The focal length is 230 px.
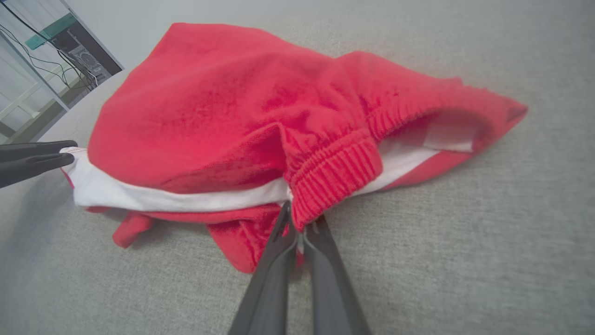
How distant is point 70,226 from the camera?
181mm

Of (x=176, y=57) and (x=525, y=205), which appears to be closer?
(x=525, y=205)

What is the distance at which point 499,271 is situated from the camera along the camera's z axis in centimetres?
8.0

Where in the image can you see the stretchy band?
[334, 177]

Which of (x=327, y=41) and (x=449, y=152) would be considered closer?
(x=449, y=152)

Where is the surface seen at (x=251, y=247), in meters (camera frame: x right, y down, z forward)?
(-0.020, 0.036, 0.105)

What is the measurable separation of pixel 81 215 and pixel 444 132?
10.17 inches

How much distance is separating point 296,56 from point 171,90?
65 mm

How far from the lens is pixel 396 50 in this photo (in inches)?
7.11

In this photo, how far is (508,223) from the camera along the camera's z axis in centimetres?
8.7

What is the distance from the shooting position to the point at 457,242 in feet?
0.294

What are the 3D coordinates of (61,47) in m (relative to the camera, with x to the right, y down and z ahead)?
(-1.280, -0.662, 1.188)

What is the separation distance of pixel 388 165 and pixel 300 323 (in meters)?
0.077

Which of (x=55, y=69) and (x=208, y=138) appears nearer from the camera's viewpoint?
(x=208, y=138)

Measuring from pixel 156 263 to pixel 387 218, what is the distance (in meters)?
0.130

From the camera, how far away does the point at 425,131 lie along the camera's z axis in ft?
0.324

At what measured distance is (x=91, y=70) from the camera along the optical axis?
58.43 inches

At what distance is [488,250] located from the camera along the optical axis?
0.085m
